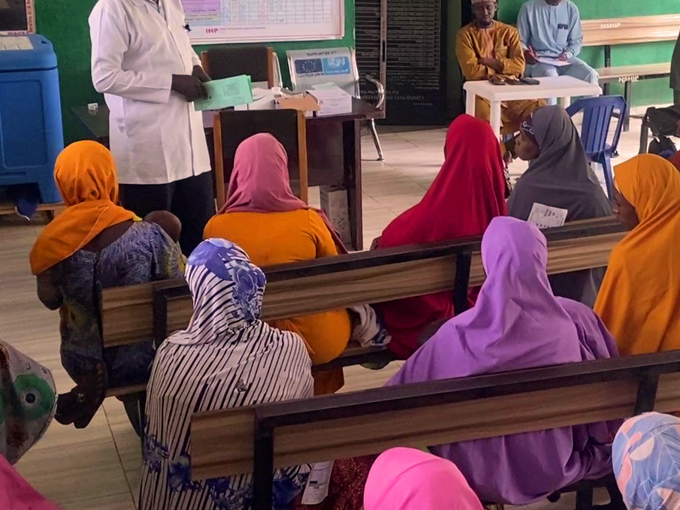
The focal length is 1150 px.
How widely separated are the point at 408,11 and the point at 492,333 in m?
7.11

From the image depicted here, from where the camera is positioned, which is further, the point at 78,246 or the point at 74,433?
the point at 74,433

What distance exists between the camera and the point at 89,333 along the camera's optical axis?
146 inches

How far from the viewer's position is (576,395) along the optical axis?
2.79 meters

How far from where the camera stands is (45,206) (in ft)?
23.1

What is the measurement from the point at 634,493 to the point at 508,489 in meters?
0.93

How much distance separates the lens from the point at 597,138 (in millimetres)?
6711

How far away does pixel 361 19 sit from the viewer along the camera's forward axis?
30.8ft

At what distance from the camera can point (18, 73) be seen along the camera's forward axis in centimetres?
674

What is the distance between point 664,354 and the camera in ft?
9.49

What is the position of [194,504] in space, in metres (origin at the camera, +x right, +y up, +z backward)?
(-0.35, -0.60, -2.83)

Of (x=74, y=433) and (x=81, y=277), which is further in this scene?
(x=74, y=433)

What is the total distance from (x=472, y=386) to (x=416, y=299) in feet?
3.94

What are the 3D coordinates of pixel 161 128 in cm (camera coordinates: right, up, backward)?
(-77, 55, -506)

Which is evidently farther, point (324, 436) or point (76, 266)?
point (76, 266)

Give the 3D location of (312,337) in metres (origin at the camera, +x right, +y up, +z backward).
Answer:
(-0.08, -0.26, -3.65)

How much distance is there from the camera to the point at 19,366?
10.7 ft

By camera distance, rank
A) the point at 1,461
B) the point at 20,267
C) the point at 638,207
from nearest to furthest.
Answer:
1. the point at 1,461
2. the point at 638,207
3. the point at 20,267

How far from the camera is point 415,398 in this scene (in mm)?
2633

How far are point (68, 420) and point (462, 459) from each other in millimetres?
1407

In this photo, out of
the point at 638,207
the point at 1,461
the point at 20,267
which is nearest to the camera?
the point at 1,461

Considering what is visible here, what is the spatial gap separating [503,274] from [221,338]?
693 mm

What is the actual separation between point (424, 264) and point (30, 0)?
4.79 meters
